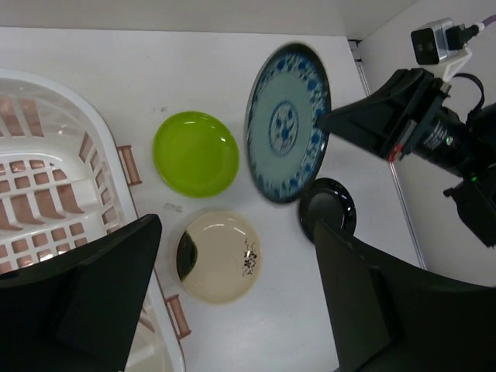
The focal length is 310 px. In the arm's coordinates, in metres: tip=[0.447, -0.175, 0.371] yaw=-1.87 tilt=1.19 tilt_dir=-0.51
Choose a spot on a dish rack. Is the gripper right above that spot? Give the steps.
Dish rack: pixel (66, 195)
Going straight down, the gripper lands at: (133, 251)
Offset right in the image ~ -0.095 m
Offset up in the image ~ 0.064 m
Image right, in the arm's axes = (cos(yaw), sin(yaw)) = (cos(-1.87), sin(-1.87)) = (-0.295, -0.956)
Image up, in the arm's axes = (-sin(yaw), cos(yaw)) = (0.956, -0.295)
Move = offset right * image right + offset up * image up = -0.095 * (-0.295, -0.956) + 0.064 * (0.956, -0.295) = (0.089, 0.072) m
New position = tip + move = (0.447, -0.175) + (0.089, 0.072) = (0.536, -0.103) m
Length of the move = sqrt(0.089**2 + 0.072**2) = 0.114 m
Lined up (within 0.02 m)? 0.114 >= 0.02, so no
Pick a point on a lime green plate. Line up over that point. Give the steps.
Lime green plate: pixel (195, 149)
Going straight down, the gripper lands at: (133, 251)
Offset right in the image ~ 0.083 m
Offset up in the image ~ 0.175 m
Image right, in the arm's axes = (cos(yaw), sin(yaw)) = (cos(-1.87), sin(-1.87)) = (-0.295, -0.956)
Image up, in the arm's axes = (-sin(yaw), cos(yaw)) = (0.956, -0.295)
Move = offset right * image right + offset up * image up = 0.083 * (-0.295, -0.956) + 0.175 * (0.956, -0.295) = (0.143, -0.131) m
New position = tip + move = (0.447, -0.175) + (0.143, -0.131) = (0.590, -0.306) m
Length of the move = sqrt(0.143**2 + (-0.131)**2) = 0.194 m
Lined up before the move (within 0.02 m)? 0.194 >= 0.02, so no
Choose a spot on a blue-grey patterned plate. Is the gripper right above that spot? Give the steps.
Blue-grey patterned plate: pixel (287, 143)
Going straight down, the gripper lands at: (133, 251)
Offset right in the image ~ 0.103 m
Offset up in the image ~ 0.100 m
Image right, in the arm's axes = (cos(yaw), sin(yaw)) = (cos(-1.87), sin(-1.87)) = (-0.295, -0.956)
Image up, in the arm's axes = (-sin(yaw), cos(yaw)) = (0.956, -0.295)
Move = offset right * image right + offset up * image up = 0.103 * (-0.295, -0.956) + 0.100 * (0.956, -0.295) = (0.065, -0.128) m
New position = tip + move = (0.447, -0.175) + (0.065, -0.128) = (0.512, -0.303) m
Length of the move = sqrt(0.065**2 + (-0.128)**2) = 0.144 m
Lined up (within 0.02 m)? 0.144 >= 0.02, so no
